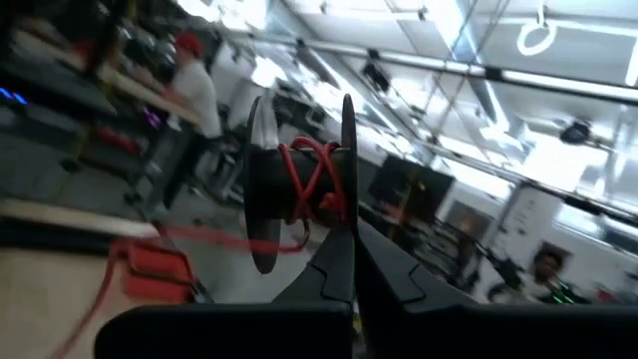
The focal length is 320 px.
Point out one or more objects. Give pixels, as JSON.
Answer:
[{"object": "spool", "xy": [298, 179]}]

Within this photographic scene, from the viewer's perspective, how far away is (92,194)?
2.51m

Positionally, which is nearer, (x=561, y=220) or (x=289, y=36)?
(x=561, y=220)

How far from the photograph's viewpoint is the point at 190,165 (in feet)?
8.86

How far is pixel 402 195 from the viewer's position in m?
2.52

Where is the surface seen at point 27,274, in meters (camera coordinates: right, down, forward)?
(-0.433, 0.138, 0.469)

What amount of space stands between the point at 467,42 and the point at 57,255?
3.38m

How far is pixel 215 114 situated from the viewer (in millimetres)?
2705

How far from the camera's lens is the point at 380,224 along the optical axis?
2.56 metres

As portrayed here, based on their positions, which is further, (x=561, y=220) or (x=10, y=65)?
(x=561, y=220)

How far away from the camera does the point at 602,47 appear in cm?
240.7

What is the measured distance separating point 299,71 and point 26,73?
432.5 centimetres

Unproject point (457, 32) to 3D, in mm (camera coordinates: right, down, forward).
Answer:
(1261, -1386, 2989)

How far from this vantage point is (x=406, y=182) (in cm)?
252.6

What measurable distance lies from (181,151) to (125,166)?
60.0 cm

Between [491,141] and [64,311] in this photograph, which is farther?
[491,141]

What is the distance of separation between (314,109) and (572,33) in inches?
126.34

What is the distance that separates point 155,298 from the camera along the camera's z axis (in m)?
0.56
